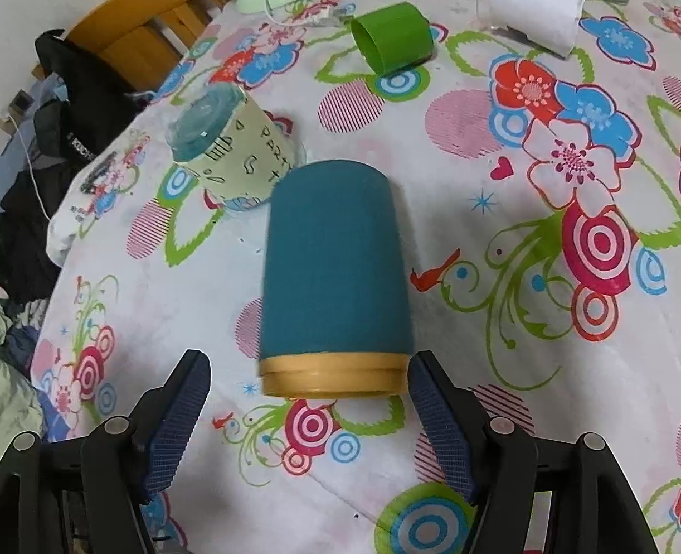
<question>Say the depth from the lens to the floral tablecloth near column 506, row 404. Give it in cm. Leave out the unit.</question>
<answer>14.4</answer>
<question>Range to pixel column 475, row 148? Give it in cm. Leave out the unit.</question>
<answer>19.2</answer>
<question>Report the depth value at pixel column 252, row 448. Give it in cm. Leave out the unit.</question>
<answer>17.5</answer>
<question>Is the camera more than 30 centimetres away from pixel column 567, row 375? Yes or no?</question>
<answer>No.</answer>
